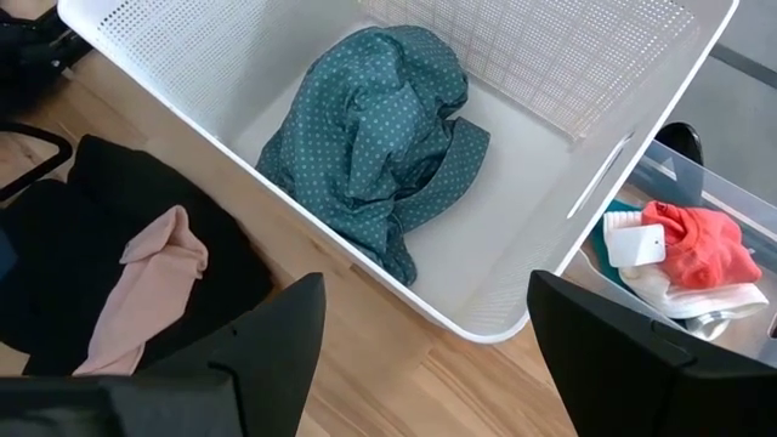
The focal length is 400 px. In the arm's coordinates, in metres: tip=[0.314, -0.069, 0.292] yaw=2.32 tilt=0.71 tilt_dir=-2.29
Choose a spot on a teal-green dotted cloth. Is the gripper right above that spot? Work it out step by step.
Teal-green dotted cloth: pixel (372, 135)
Where the gripper would land: (434, 316)
Offset right in the picture ≈ -0.048 m
Offset up in the picture ≈ 0.157 m
Picture right, in the arm's axes = (cos(yaw), sin(yaw)) = (cos(2.32), sin(2.32)) = (-0.681, 0.732)
Picture up, in the arm's axes = (-sin(yaw), cos(yaw)) = (-0.732, -0.681)
Move = offset right × picture right + offset up × picture up = -0.048 × (-0.681, 0.732) + 0.157 × (-0.732, -0.681) = (-0.082, -0.142) m
Target = tip + move = (0.314, -0.069) + (-0.082, -0.142) = (0.232, -0.211) m
Distance to move = √((-0.082)² + (-0.142)²) = 0.164 m
Lined up (within 0.02 m)? 0.164 ≥ 0.02, so no
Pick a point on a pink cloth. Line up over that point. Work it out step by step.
Pink cloth: pixel (146, 285)
Where the gripper would land: (434, 316)
Offset right in the picture ≈ -0.261 m
Offset up in the picture ≈ 0.041 m
Picture right, in the arm's axes = (cos(yaw), sin(yaw)) = (cos(2.32), sin(2.32)) = (-0.681, 0.732)
Picture up, in the arm's axes = (-sin(yaw), cos(yaw)) = (-0.732, -0.681)
Move = offset right × picture right + offset up × picture up = -0.261 × (-0.681, 0.732) + 0.041 × (-0.732, -0.681) = (0.148, -0.219) m
Target = tip + move = (0.314, -0.069) + (0.148, -0.219) = (0.462, -0.288) m
Distance to move = √(0.148² + (-0.219)²) = 0.264 m
Already lined up (within 0.02 m)? 0.264 ≥ 0.02, so no
